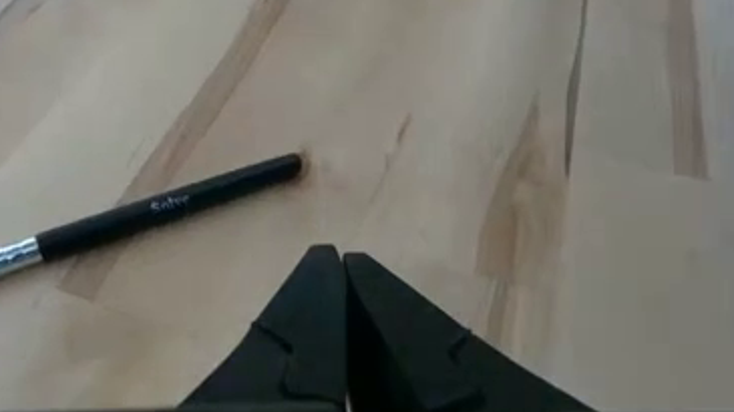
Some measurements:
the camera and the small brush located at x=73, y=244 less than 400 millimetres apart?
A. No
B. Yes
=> B.
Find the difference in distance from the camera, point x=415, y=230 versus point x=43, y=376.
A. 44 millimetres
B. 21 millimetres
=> A.
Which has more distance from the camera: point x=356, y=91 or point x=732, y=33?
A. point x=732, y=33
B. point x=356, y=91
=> A.
